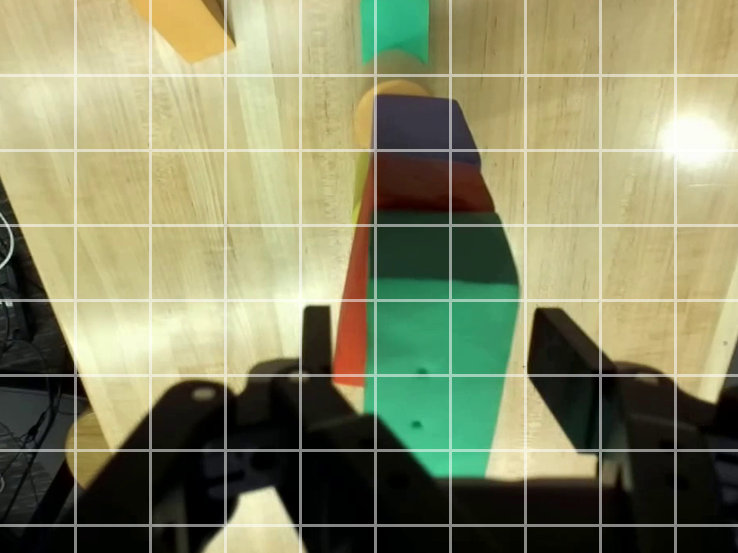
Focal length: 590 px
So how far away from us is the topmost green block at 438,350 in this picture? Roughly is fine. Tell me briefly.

Approximately 153 mm.

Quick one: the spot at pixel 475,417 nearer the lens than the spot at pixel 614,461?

no

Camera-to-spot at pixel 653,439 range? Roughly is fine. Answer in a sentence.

The depth is 100 mm.

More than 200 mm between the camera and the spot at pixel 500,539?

no

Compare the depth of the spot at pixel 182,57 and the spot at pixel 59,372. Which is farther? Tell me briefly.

The spot at pixel 59,372.

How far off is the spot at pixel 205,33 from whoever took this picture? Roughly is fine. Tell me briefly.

378 mm or so.

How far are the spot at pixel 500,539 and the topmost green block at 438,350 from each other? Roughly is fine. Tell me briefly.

Looks like 72 mm.

